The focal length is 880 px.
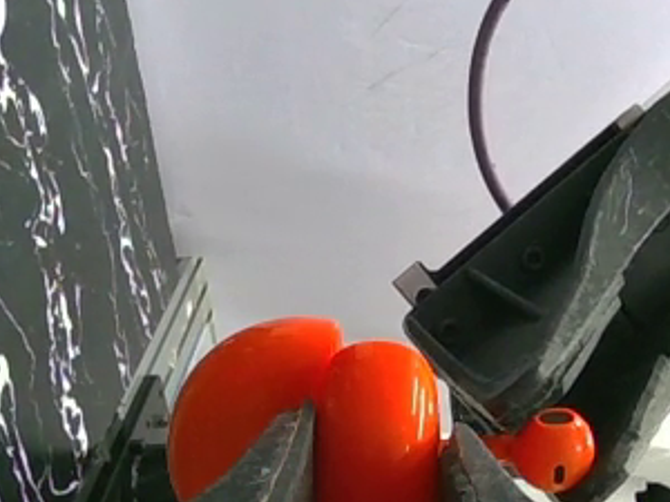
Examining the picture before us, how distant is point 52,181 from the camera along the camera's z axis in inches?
19.53

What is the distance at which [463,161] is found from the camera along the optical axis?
754 mm

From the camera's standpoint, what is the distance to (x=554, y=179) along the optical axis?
0.25m

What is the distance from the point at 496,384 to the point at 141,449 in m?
0.43

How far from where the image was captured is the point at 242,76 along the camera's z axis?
0.73 meters

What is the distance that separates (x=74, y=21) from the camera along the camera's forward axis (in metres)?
0.56

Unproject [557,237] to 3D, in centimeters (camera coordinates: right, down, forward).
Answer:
(6.1, -0.3, 23.7)

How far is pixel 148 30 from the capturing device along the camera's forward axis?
0.71 meters

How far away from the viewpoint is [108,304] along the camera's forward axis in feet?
1.86

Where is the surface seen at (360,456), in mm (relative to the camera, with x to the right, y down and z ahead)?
(4, 31, 131)

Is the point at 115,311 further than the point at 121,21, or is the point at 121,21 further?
the point at 121,21

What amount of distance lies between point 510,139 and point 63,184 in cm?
38.0

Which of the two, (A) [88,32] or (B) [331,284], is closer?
(A) [88,32]

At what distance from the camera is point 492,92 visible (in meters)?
0.72

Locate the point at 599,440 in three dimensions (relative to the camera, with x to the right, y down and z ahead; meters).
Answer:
(0.054, 0.039, 0.173)

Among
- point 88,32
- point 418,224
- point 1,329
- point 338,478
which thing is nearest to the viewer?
point 338,478

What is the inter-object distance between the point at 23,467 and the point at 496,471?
0.36 meters

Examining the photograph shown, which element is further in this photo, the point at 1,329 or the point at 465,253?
the point at 1,329

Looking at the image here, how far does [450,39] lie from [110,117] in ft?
0.91

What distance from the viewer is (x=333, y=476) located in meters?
0.13

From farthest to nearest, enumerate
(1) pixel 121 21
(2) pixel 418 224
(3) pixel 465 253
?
(2) pixel 418 224
(1) pixel 121 21
(3) pixel 465 253

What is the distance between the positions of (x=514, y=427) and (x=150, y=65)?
622 mm

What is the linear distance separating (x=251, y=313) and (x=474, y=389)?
654mm
